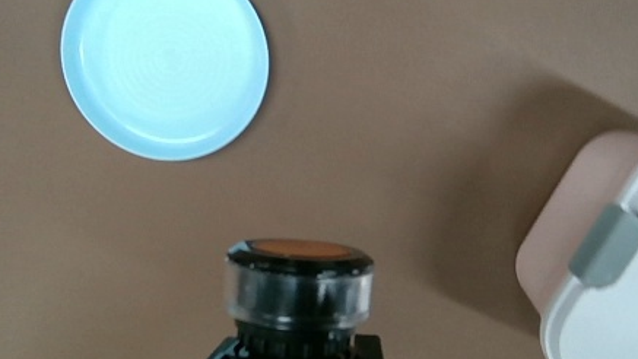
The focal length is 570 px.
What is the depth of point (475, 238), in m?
0.598
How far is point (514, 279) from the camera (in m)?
0.615
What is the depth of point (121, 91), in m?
0.531
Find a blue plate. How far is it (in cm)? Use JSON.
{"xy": [162, 38], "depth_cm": 52.0}
